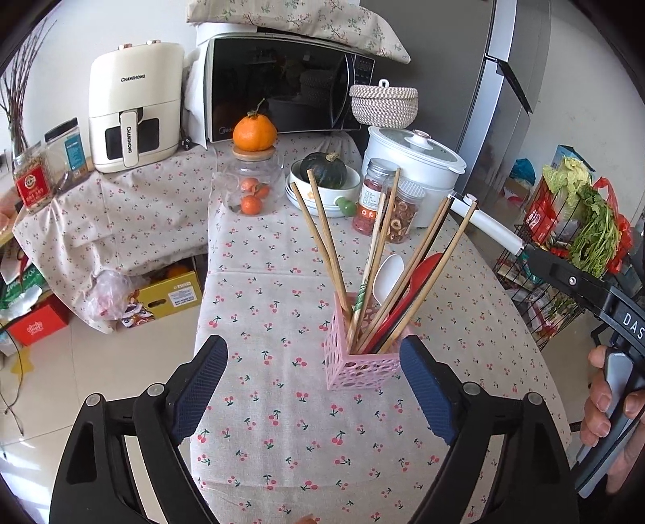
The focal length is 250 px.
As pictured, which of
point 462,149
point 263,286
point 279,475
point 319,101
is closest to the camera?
point 279,475

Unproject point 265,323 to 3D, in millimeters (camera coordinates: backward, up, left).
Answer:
(-326, -70, 67)

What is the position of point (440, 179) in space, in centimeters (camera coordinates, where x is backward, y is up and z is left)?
(-42.6, 18.6, -25.1)

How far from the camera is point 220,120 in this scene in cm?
42.3

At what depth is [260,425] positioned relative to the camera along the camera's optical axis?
231mm

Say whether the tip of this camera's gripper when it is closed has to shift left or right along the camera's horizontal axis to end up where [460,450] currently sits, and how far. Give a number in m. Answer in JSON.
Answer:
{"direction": "right", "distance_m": 0.038}

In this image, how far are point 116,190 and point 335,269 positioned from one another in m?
0.514

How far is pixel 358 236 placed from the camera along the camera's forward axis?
48.5cm

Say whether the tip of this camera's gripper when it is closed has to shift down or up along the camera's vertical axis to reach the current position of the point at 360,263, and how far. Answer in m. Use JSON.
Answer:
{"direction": "up", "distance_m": 0.049}

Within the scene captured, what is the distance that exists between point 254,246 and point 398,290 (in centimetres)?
27.1

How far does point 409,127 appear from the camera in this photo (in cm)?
68.9

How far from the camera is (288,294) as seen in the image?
36.3cm

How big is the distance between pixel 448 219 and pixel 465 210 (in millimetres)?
152

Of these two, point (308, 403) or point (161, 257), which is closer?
point (308, 403)

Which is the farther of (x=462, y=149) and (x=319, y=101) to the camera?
(x=462, y=149)

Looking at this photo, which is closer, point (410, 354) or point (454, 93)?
point (410, 354)

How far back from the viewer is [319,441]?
0.225 m

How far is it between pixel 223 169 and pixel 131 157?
0.239 meters

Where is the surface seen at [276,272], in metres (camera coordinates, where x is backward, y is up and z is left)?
(-0.389, -0.001, 0.061)

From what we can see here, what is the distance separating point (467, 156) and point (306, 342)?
70.0 centimetres

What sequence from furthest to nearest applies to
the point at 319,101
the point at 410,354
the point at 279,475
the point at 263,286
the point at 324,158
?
the point at 319,101 → the point at 324,158 → the point at 263,286 → the point at 279,475 → the point at 410,354

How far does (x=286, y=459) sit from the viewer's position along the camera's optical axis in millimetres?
205

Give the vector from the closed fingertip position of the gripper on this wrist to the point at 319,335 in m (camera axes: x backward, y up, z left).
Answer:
(-0.195, -0.051, -0.006)

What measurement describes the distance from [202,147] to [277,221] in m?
0.288

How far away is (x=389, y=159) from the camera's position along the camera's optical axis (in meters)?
0.438

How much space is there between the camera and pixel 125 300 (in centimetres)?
45.2

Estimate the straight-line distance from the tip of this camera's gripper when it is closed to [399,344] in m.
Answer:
0.148
